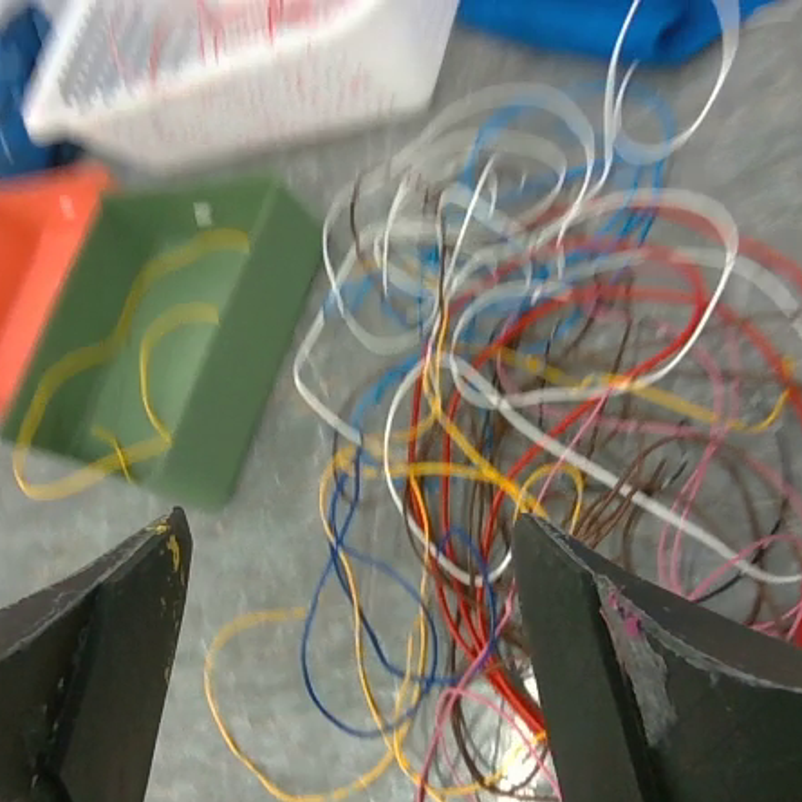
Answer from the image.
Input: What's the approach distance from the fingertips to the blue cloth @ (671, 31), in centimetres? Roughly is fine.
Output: 31 centimetres
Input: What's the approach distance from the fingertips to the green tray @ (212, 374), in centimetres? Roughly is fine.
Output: 20 centimetres
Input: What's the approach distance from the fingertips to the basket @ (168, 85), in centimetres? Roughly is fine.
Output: 36 centimetres
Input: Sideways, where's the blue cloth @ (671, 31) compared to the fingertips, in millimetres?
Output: 165 millimetres right
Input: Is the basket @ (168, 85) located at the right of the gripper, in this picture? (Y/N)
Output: N
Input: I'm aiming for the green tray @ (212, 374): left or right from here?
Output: left
